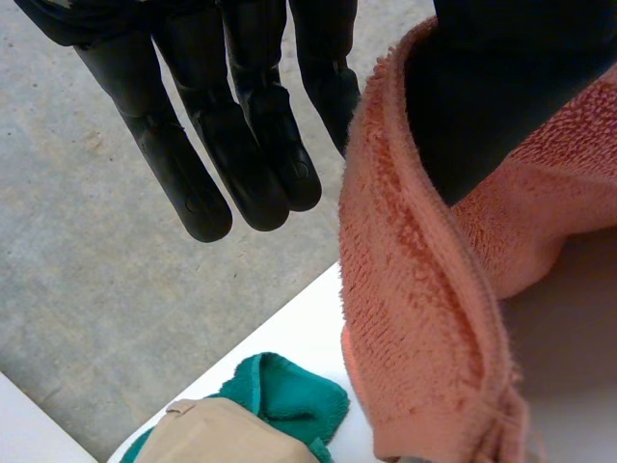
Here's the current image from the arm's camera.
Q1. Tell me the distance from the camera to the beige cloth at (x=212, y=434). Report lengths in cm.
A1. 30.0 cm

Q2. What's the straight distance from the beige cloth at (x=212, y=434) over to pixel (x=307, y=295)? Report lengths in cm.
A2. 38.5 cm

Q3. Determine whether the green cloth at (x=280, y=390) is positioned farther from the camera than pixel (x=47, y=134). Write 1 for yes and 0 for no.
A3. 0

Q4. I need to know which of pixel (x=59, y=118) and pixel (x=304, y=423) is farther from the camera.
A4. pixel (x=59, y=118)

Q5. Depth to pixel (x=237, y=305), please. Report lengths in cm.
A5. 67.7 cm

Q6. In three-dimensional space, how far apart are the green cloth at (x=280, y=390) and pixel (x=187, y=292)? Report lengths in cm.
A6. 33.5 cm

